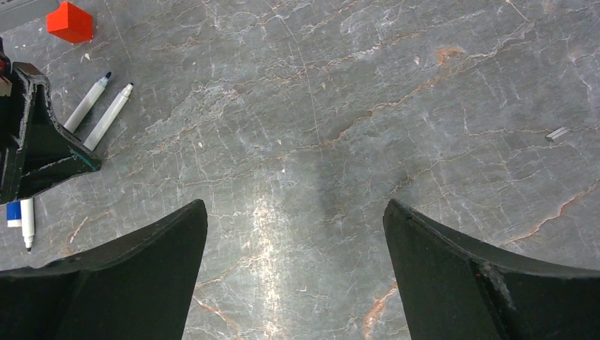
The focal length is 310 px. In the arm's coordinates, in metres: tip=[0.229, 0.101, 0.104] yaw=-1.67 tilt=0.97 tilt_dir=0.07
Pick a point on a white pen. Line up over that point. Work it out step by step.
White pen: pixel (113, 110)
Going straight down, the gripper lands at: (325, 199)
Gap right in the image ≈ -0.198 m
Gap up in the image ≈ 0.082 m
Image right, in the arm's axes = (cos(yaw), sin(yaw)) = (cos(-1.67), sin(-1.67)) = (-0.099, -0.995)
Image up, in the arm's axes = (-sin(yaw), cos(yaw)) = (0.995, -0.099)
Move = gap right · image right + gap up · image up = -0.198 · (-0.099, -0.995) + 0.082 · (0.995, -0.099) = (0.101, 0.189) m
New position = tip + move = (0.229, 0.101) + (0.101, 0.189) = (0.330, 0.290) m
Distance to move = √(0.101² + 0.189²) = 0.214 m
Already lined up (within 0.02 m)? 0.214 ≥ 0.02, so no
